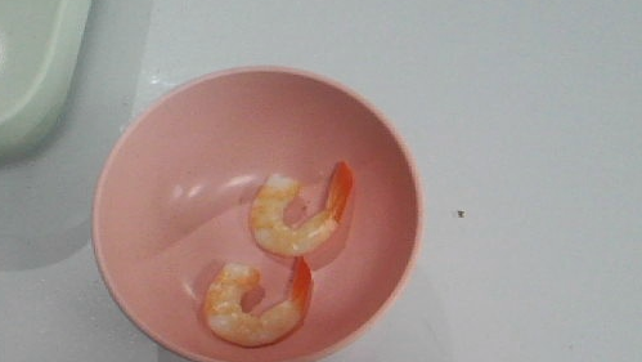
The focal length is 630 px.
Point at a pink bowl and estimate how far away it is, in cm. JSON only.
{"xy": [184, 173], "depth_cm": 30.0}
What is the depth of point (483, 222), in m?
0.314
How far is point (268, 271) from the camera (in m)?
0.300
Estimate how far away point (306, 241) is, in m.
0.299
